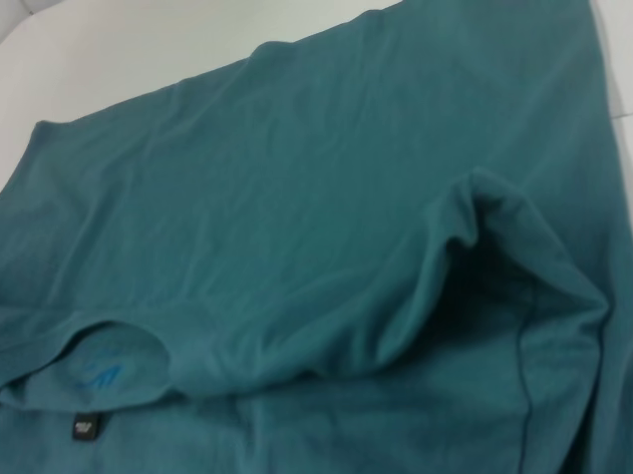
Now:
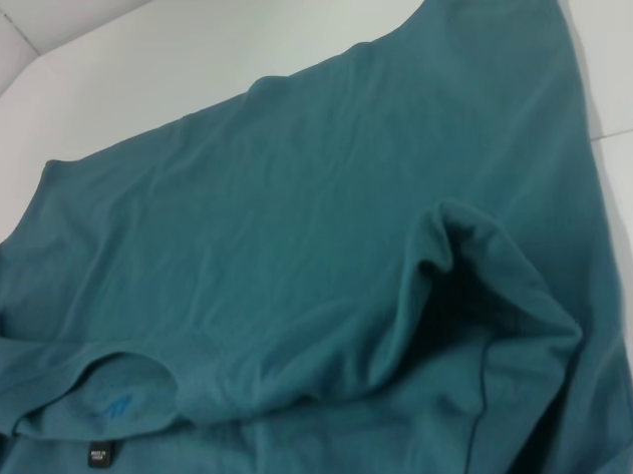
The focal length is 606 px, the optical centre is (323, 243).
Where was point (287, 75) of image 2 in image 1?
[292, 42]
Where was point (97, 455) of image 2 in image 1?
[82, 427]
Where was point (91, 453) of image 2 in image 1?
[76, 425]
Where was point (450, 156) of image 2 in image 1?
[464, 130]
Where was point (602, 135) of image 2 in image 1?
[623, 114]
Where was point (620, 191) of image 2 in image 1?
out of view
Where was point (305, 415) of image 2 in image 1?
[306, 392]
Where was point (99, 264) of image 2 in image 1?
[89, 229]
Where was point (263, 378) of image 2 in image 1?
[264, 352]
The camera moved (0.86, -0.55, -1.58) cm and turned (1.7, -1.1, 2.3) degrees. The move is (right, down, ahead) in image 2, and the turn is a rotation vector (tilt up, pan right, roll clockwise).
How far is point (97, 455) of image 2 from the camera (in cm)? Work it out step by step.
In image 1: (82, 427)
Lens distortion: small
Without the rotation = (82, 427) rotated by (-1.7, 1.1, -2.3) degrees = (101, 455)
Shift in x = 101 - 97 = 4 px, too small to triangulate
Depth ~ 33.0 cm
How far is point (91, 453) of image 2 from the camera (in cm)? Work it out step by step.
In image 1: (76, 425)
Lens distortion: small
Without the rotation = (76, 425) rotated by (-1.7, 1.1, -2.3) degrees = (95, 453)
Shift in x = 95 - 91 = 4 px, too small to triangulate
Depth ~ 33.4 cm
